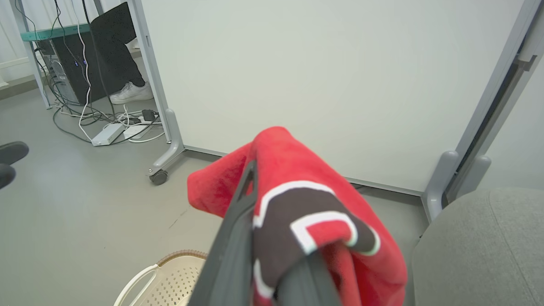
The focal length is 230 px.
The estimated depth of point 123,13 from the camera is 1.33 meters.
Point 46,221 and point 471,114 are 1.34 meters apart.
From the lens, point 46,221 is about 0.72 meters away.
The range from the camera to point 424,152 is 0.65 meters.
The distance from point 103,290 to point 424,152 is 0.95 meters.
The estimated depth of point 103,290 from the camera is 0.54 meters.
